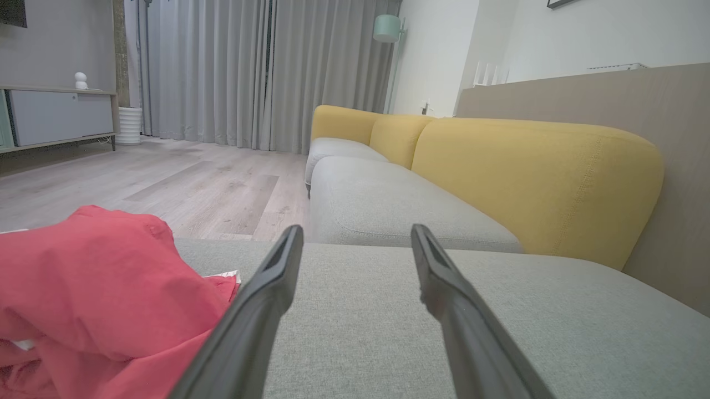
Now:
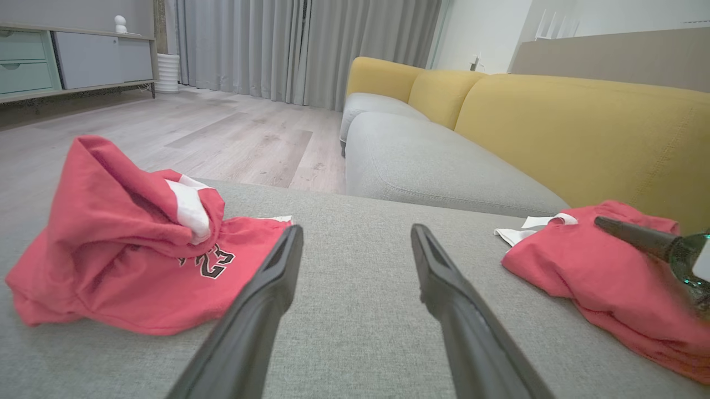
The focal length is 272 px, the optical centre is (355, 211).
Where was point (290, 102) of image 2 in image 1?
[257, 148]
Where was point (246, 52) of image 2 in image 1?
[211, 103]
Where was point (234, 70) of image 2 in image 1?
[199, 120]
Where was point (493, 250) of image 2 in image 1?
hidden
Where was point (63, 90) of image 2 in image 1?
[16, 147]
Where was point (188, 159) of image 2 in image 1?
[148, 212]
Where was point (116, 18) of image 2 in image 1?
[77, 74]
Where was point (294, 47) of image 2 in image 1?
[258, 97]
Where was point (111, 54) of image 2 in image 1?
[70, 109]
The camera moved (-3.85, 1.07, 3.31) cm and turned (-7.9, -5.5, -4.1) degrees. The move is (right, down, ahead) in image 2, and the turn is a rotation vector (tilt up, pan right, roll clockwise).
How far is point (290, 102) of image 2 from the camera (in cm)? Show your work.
In image 1: (257, 148)
Lens distortion: small
Without the rotation = (257, 148) rotated by (7.9, 5.5, 4.1) degrees = (288, 103)
Parallax in x = 288 − 290 = -2 px, too small to triangulate
Depth by eye ≈ 343.7 cm
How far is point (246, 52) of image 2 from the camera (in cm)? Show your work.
In image 1: (211, 103)
Lens distortion: small
Without the rotation = (211, 103) rotated by (7.9, 5.5, 4.1) degrees = (244, 53)
Parallax in x = 244 − 246 = -2 px, too small to triangulate
Depth by eye ≈ 315.6 cm
